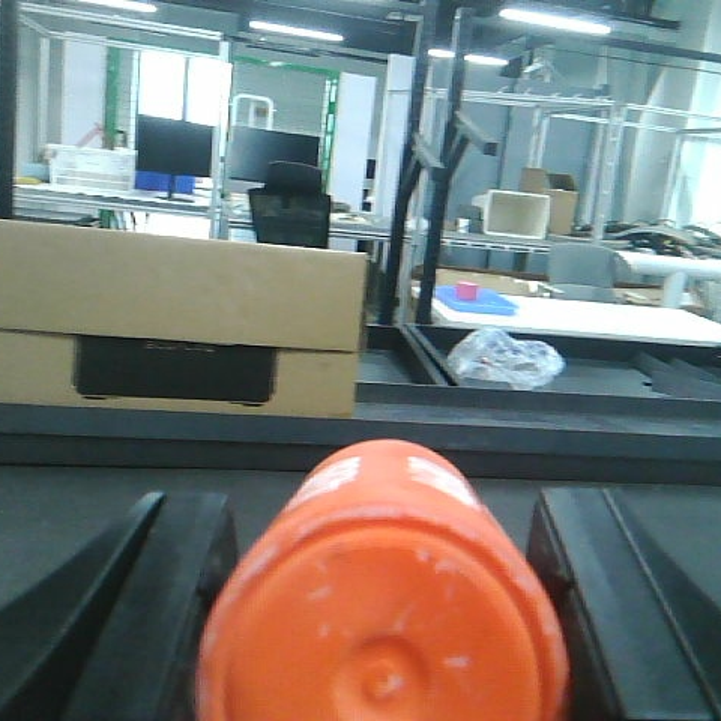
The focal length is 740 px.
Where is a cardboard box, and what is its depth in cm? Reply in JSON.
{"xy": [105, 319], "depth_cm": 91.0}
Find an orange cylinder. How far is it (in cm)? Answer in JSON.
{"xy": [385, 601], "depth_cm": 8.6}
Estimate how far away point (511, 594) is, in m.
0.085
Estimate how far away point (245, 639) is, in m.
0.086
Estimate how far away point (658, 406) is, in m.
1.342
